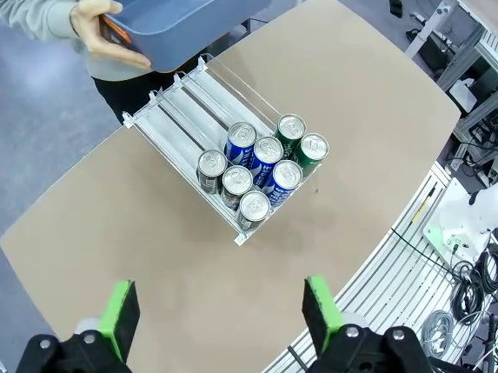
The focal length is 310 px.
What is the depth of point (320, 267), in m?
0.61
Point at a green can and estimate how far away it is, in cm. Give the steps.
Location: (313, 149)
Edge pixels: (297, 146), (321, 161)
Apparent size = √((321 − 297)² + (161 − 146)²) = 28 px
Actual size ≈ 4.9 cm
Depth = focal length × actual size / apparent size = 310 × 4.9 / 28 = 54.2 cm
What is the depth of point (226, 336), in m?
0.57
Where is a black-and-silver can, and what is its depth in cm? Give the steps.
Location: (213, 162)
Edge pixels: (198, 167), (222, 174)
Apparent size = √((222 − 198)² + (174 − 167)²) = 25 px
Actual size ≈ 4.3 cm
Depth = focal length × actual size / apparent size = 310 × 4.3 / 25 = 53.3 cm
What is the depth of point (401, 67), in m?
0.78
